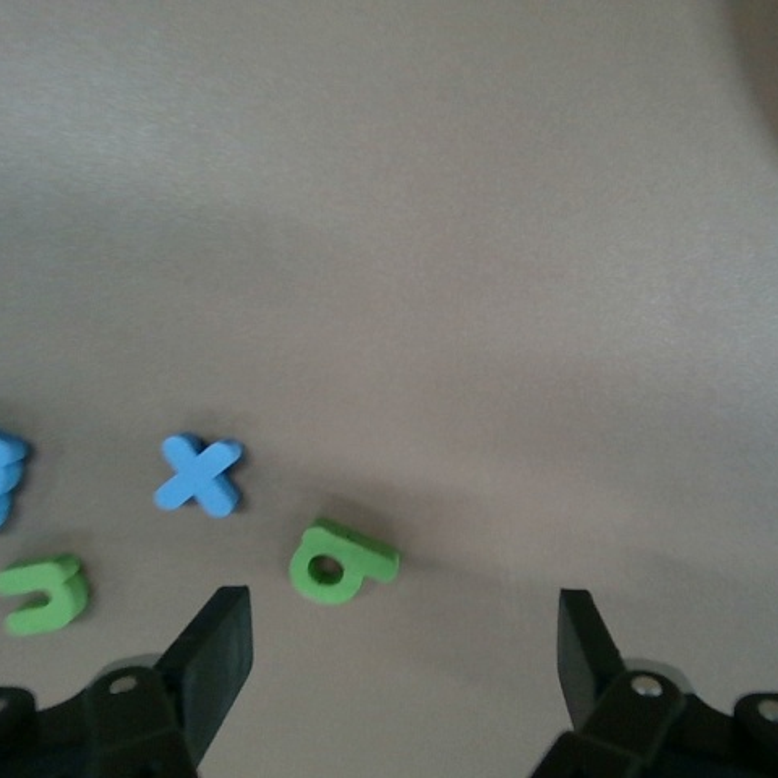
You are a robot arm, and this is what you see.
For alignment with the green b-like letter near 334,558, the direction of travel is left.
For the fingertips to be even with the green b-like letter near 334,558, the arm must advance four centimetres.
